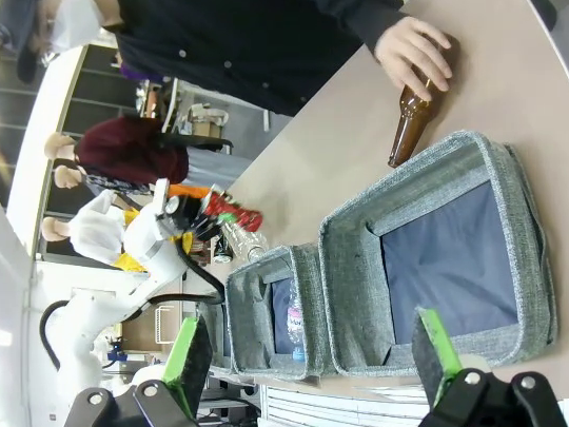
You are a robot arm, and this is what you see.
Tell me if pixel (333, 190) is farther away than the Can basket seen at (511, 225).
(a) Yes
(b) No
a
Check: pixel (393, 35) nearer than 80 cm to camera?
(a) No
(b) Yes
b
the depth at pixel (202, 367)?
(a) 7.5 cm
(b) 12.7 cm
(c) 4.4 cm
b
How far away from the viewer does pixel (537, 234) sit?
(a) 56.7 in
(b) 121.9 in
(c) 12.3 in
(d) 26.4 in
c
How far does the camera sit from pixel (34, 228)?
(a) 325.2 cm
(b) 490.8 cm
b
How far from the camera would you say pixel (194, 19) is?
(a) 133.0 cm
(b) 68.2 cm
b
